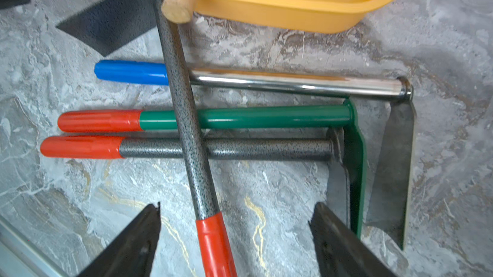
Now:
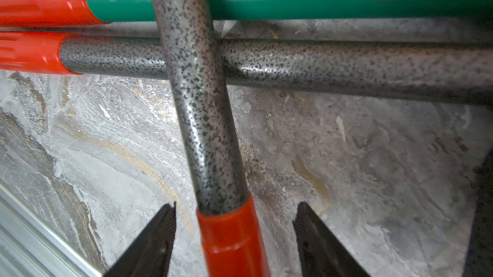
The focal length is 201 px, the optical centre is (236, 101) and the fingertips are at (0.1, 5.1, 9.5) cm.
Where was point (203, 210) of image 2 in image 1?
[199, 217]
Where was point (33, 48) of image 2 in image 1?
[103, 145]
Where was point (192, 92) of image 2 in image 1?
[194, 164]
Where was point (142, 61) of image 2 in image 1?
[167, 150]
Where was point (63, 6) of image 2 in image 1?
[125, 124]
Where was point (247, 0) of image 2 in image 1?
[217, 121]
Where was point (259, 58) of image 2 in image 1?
[222, 147]
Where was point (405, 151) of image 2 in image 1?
[295, 186]
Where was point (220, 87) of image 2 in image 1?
[205, 160]
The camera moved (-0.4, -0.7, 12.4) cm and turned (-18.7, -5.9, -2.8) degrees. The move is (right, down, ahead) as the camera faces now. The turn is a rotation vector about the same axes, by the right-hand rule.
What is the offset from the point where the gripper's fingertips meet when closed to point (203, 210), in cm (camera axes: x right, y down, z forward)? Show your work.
In image 1: (199, 217)
Lens distortion: small, but non-square pixels can throw off triangulation
Estimated depth ≈ 7.9 cm
Right of the camera ≈ -1.3 cm
Down from the camera ≈ 4.0 cm
Offset = (right, down, depth) - fingertips = (-1.3, 4.0, 7.9) - (0.1, 5.1, 9.5) = (-1.4, -1.1, -1.6) cm
If I closed now, would that point be between the fingertips? maybe
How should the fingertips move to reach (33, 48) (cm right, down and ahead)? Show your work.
In image 1: (103, 145)
Lens distortion: small
Without the rotation = (103, 145) rotated by (18.7, 5.9, 2.8) degrees = (132, 72)
Shift in x = 132 - 33 = 99 px
Pixels from centre = 132 - 236 = -104 px
Depth = (focal length × move right - pixels from centre × move ahead) / shift = (201 × (-0.4) - (-104) × 12.4) / 99 = (-80.4 - (-1289.6)) / 99 = 1209.2 / 99 = 12.2 cm
Right of the camera ≈ -12.4 cm
Down from the camera ≈ -3.0 cm
Offset = (right, down, depth) - fingertips = (-12.4, -3.0, 12.2) - (0.1, 5.1, 9.5) = (-12.5, -8.1, 2.7) cm
If I closed now, would that point be between the fingertips? no
